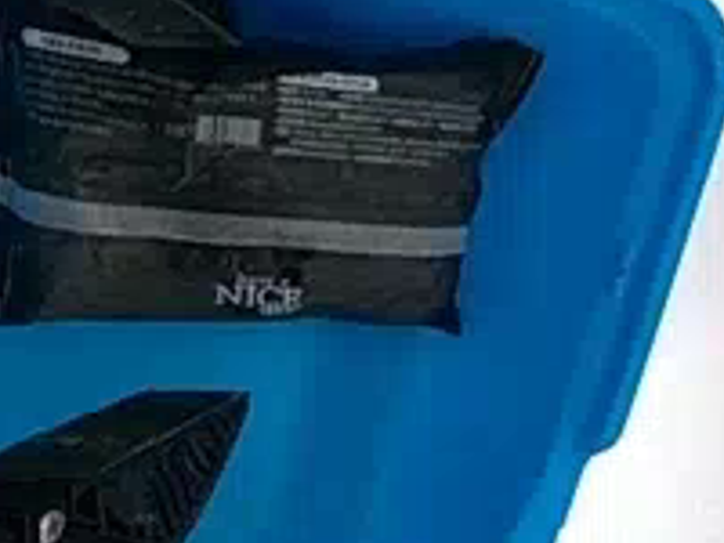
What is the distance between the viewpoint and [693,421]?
30.3 centimetres

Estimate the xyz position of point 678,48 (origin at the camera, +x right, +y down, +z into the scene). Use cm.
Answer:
(7.5, -5.3, 17.4)

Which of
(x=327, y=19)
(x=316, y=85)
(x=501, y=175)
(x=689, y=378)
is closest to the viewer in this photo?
(x=316, y=85)

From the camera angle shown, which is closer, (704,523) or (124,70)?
(124,70)

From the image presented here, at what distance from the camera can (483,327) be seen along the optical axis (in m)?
0.234

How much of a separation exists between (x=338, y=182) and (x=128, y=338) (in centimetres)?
8.1

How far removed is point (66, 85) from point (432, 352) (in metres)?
0.131

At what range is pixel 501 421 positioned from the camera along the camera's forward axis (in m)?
0.224

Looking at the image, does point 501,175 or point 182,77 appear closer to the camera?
point 182,77

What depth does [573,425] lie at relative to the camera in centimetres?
20.2

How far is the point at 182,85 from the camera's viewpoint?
0.615 ft

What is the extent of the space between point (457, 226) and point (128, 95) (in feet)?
0.280

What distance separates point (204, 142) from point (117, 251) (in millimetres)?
34

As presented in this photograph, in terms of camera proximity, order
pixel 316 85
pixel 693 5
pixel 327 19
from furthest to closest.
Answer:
pixel 327 19
pixel 316 85
pixel 693 5

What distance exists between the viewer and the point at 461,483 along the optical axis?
23.7 centimetres

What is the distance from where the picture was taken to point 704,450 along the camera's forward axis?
0.309 m

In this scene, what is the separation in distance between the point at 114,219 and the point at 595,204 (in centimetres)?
11.7

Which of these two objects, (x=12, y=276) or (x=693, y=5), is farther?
(x=12, y=276)

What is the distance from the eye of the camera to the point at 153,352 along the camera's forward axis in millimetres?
241

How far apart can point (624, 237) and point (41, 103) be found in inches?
5.47

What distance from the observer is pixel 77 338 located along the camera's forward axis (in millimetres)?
235

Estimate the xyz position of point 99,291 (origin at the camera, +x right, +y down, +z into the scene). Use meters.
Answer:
(-0.062, 0.004, 0.207)

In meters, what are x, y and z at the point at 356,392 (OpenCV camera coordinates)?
(0.000, 0.039, 0.261)
